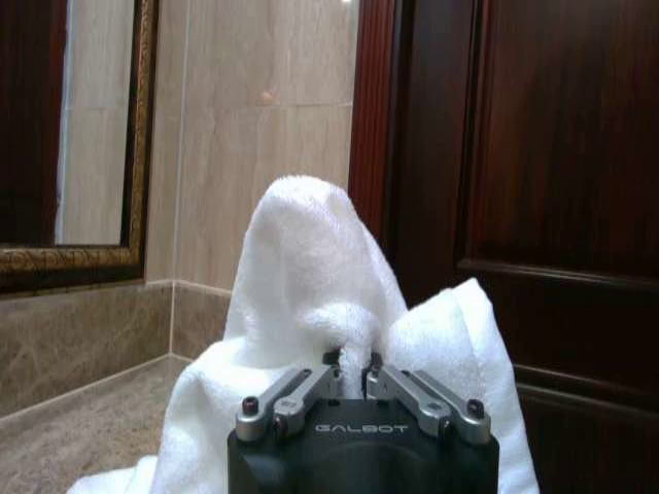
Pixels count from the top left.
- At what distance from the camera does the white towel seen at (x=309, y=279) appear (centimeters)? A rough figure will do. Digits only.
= 21
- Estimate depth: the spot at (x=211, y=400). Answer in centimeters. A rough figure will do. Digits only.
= 21
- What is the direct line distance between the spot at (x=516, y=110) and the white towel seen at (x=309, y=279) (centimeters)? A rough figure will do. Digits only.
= 58
